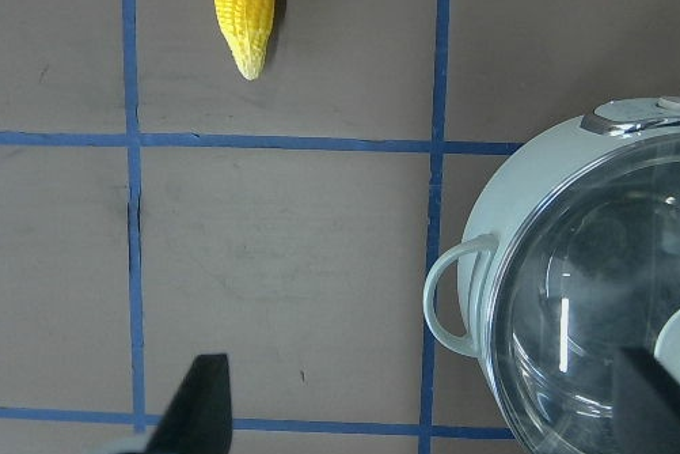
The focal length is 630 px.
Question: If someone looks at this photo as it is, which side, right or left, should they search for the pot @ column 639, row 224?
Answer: Right

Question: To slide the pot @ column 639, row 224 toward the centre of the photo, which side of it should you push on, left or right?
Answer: Right

